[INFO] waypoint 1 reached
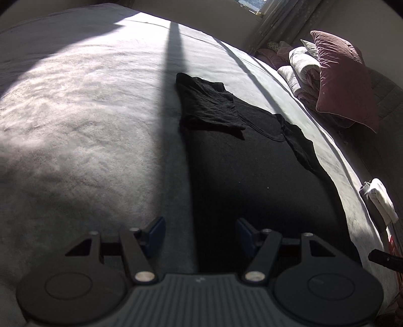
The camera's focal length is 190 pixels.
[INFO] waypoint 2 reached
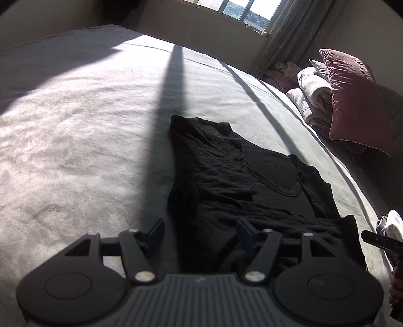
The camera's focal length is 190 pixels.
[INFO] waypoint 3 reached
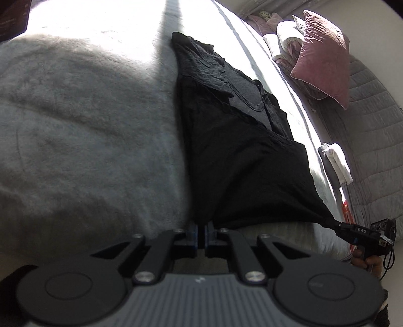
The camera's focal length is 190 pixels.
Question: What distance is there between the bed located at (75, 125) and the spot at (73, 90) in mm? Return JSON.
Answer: {"value_mm": 45}

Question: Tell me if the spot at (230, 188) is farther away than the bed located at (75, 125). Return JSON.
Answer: {"value": true}

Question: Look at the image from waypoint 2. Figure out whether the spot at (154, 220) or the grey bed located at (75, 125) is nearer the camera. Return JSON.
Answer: {"value": "spot at (154, 220)"}

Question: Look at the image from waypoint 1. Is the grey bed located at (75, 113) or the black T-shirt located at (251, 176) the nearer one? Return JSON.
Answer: {"value": "grey bed"}

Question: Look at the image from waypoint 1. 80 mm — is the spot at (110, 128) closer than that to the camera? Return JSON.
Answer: {"value": false}

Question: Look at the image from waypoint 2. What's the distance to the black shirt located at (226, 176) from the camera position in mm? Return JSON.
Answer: {"value_mm": 253}

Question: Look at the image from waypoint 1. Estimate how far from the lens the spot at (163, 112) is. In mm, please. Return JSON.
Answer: {"value_mm": 257}

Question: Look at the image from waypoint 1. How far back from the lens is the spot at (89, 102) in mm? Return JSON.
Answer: {"value_mm": 205}

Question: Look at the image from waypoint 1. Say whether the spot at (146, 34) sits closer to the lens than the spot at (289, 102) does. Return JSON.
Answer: {"value": true}

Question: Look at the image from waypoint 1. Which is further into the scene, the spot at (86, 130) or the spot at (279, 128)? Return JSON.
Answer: {"value": "spot at (279, 128)"}

